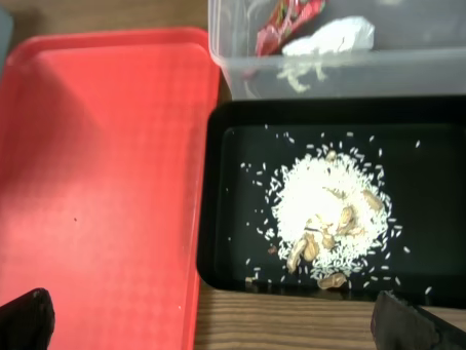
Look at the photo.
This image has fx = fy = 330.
Q1. what's the side-to-side gap from the fingers to the red tray located at (77, 229)
I need it in m. Tell me briefly.
A1. Around 0.155 metres to the left.

Q2. In gripper-forward terms, how far away is the red tray located at (77, 229) from the tips? I need it in m. Tell me briefly.
A2. 0.248 metres.

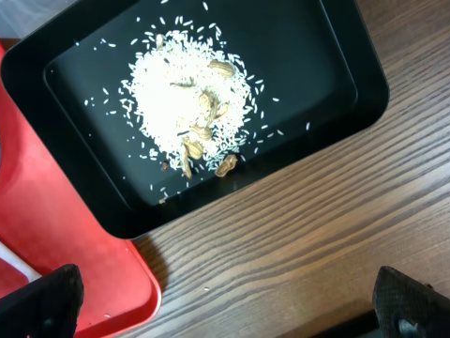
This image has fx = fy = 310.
Q3. what's the side-to-side gap from the fingers to the red tray located at (31, 210)
I need it in m. Tell me briefly.
A3. Around 0.212 metres to the left.

Q4. In gripper-forward terms, how far away is the red tray located at (31, 210) from the tips? I need it in m. Tell me briefly.
A4. 0.202 metres.

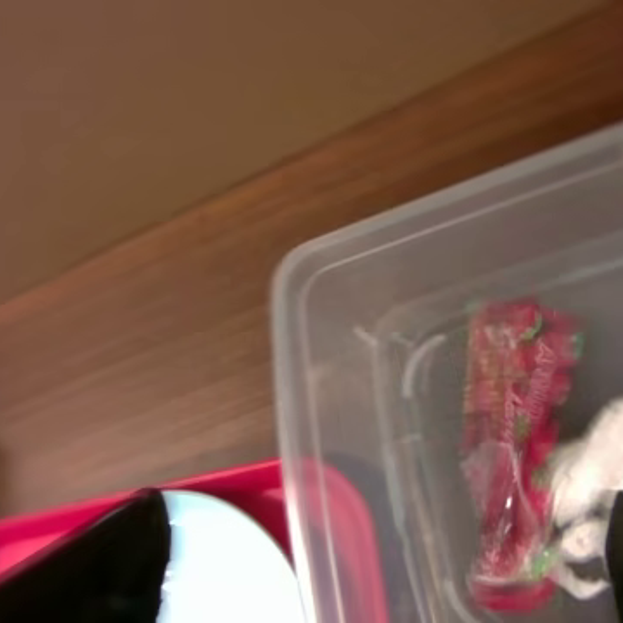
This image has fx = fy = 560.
Q5. what's the side-to-side gap from the fingers to the red tray located at (2, 542)
I need it in m. Tell me briefly.
A5. Around 0.246 metres to the left.

Q6. In gripper-forward terms, how far away is the red tray located at (2, 542) from the tips? I need it in m. Tell me briefly.
A6. 0.187 metres.

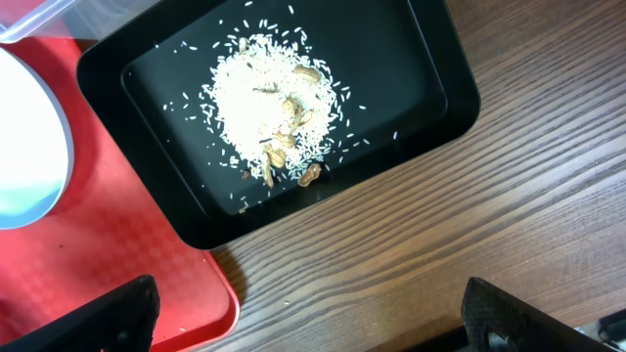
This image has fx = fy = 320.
Q7. what's the side-to-side gap from the fingers to the red tray located at (105, 240)
I need it in m. Tell me briefly.
A7. Around 0.217 metres to the left.

Q8. In gripper-forward terms, how far away is the red tray located at (105, 240) from the tips? I need it in m. Tell me briefly.
A8. 0.200 metres.

